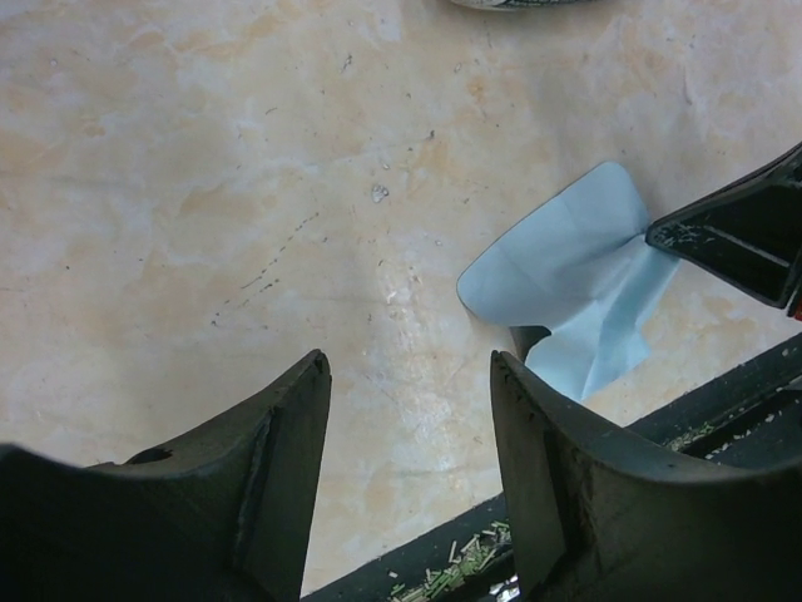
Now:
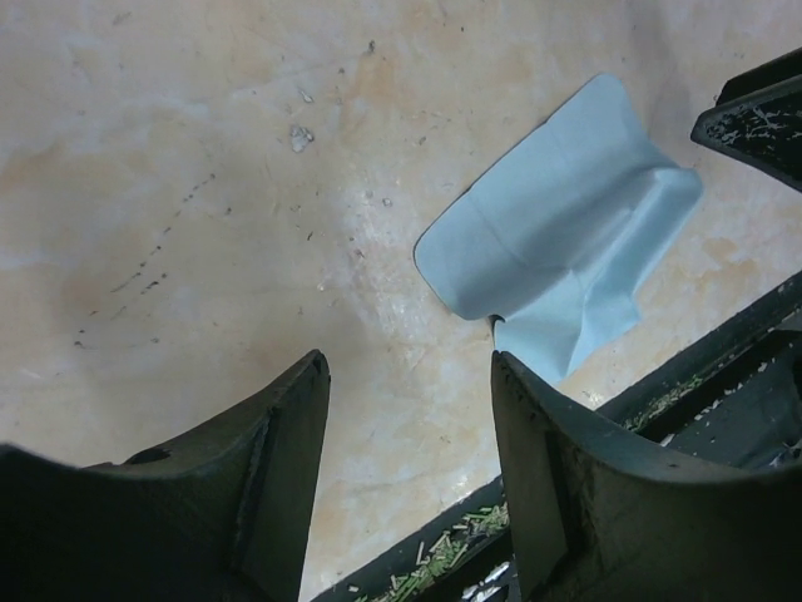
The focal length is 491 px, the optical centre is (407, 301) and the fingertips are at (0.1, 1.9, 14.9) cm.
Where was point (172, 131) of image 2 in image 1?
[293, 182]
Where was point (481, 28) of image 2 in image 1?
[512, 125]
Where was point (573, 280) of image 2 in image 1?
[596, 308]
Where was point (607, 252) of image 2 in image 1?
[616, 291]
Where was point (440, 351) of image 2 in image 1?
[476, 364]
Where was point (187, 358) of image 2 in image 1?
[285, 343]
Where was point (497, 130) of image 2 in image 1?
[523, 196]
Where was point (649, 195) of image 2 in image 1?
[645, 250]
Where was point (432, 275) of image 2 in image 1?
[471, 301]
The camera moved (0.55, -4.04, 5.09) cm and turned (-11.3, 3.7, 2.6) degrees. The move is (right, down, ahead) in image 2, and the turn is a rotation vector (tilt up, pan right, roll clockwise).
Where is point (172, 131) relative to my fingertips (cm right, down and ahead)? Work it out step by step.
Same point in image 1: (293, 182)
Lens distortion: small
Corrected for the turn = (293, 182) rotated by (11.3, -3.7, -2.6) degrees = (241, 76)
Parallax in x = 241 - 172 = 69 px
Pixels from centre = 241 - 407 = -166 px
Depth = (focal length * move right - pixels from centre * move ahead) / parallax = (491 * 0.55 - (-166) * 5.09) / 69 = (270.05 - (-844.94)) / 69 = 1114.99 / 69 = 16.2 cm
Right of the camera = (x - centre x) * depth / focal length = (172 - 407) * 16.2 / 491 = -7.8 cm
Down from the camera = (y - centre y) * depth / focal length = (131 - 301) * 16.2 / 491 = -5.6 cm
Offset = (right, down, depth) - fingertips = (-7.8, -5.6, 16.2) - (0.1, 1.9, 14.9) = (-7.9, -7.5, 1.3) cm
If I closed now, would that point be between the fingertips? no
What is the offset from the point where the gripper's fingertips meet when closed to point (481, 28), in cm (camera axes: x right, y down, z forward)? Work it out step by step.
Same point in image 1: (512, 125)
Lens distortion: small
Corrected for the turn = (512, 125) rotated by (11.3, -3.7, -2.6) degrees = (477, 4)
Parallax in y = 4 - 28 = -24 px
Pixels from centre = 4 - 301 = -297 px
Depth = (focal length * move down - pixels from centre * move ahead) / parallax = (491 * (-4.04) - (-297) * 5.09) / (-24) = (-1983.64 - (-1511.73)) / (-24) = -471.91 / (-24) = 19.7 cm
Right of the camera = (x - centre x) * depth / focal length = (481 - 407) * 19.7 / 491 = 3.0 cm
Down from the camera = (y - centre y) * depth / focal length = (28 - 301) * 19.7 / 491 = -11.0 cm
Offset = (right, down, depth) - fingertips = (3.0, -11.0, 19.7) - (0.1, 1.9, 14.9) = (2.9, -12.9, 4.8) cm
If I closed now, would that point be between the fingertips? no
